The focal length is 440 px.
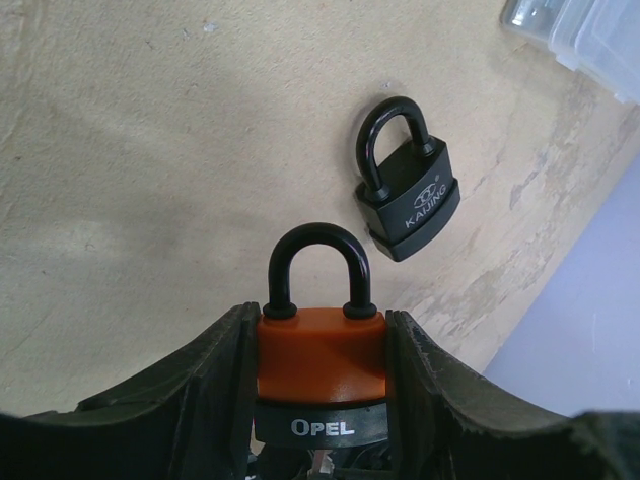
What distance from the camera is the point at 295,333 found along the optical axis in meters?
0.128

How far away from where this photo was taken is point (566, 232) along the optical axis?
0.584 meters

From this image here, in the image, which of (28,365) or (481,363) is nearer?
(28,365)

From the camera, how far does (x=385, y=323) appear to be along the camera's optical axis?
0.128 metres

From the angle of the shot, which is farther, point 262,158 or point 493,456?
point 262,158

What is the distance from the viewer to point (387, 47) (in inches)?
7.38

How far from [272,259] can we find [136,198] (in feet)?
0.178

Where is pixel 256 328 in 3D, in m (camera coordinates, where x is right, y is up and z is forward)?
(-0.019, -0.026, 0.130)

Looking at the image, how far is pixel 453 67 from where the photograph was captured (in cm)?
22.5

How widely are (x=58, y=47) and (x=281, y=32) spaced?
0.069m

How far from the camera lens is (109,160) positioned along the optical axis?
139mm

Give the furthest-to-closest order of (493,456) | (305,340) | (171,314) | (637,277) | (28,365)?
(637,277)
(171,314)
(28,365)
(305,340)
(493,456)

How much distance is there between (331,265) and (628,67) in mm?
228

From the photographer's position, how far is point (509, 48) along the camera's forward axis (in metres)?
0.250

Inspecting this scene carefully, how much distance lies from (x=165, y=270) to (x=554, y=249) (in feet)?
1.842

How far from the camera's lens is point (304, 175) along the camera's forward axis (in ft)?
0.645

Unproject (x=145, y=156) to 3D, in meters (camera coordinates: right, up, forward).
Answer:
(-0.057, 0.027, 0.145)

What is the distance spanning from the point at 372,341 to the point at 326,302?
140mm

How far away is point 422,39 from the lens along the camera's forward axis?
199 mm

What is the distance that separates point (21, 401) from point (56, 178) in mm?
90

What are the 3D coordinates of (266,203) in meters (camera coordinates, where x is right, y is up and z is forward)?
(-0.023, 0.016, 0.191)

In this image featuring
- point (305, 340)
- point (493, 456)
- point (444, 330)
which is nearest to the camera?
point (493, 456)

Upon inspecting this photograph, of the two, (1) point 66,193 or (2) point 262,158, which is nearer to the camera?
(1) point 66,193
